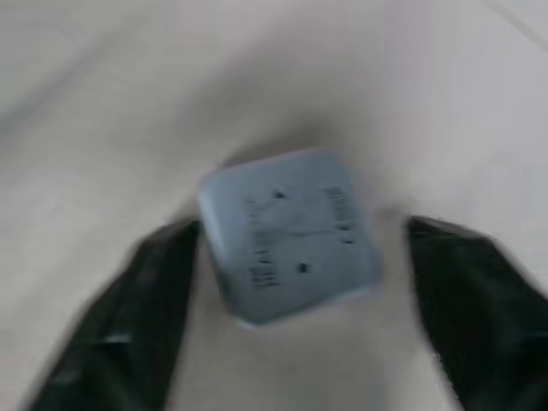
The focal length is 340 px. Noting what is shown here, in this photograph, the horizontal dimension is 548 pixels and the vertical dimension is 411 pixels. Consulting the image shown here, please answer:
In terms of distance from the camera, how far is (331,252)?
91 millimetres

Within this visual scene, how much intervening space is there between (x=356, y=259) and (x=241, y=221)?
3.3cm

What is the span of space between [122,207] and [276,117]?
62mm

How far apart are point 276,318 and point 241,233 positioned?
23 mm

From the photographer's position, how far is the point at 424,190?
123mm

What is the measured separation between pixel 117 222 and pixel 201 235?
31 mm

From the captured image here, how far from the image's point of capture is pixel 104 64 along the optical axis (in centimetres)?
12.2

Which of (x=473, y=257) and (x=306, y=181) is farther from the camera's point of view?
(x=306, y=181)

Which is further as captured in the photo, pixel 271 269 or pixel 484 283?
pixel 271 269

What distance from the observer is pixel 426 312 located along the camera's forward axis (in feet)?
0.27

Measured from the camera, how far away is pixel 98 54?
0.12 metres

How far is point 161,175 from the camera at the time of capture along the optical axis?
0.372 ft

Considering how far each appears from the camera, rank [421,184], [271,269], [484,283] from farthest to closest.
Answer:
[421,184] → [271,269] → [484,283]

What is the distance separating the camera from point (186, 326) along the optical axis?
0.09m

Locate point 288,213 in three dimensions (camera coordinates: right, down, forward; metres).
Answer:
(0.005, 0.002, 0.093)

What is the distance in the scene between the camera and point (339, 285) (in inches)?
3.47

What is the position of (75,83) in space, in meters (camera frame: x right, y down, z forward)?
(-0.069, -0.043, 0.119)

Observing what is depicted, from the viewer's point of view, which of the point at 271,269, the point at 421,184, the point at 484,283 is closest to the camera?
the point at 484,283

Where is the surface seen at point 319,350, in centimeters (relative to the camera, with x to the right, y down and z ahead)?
(1.4, 4.0, 9.3)

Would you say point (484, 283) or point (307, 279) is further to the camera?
point (307, 279)

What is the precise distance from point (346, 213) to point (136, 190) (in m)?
0.07

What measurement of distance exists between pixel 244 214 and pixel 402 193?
62 mm

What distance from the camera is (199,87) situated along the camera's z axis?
0.12 meters
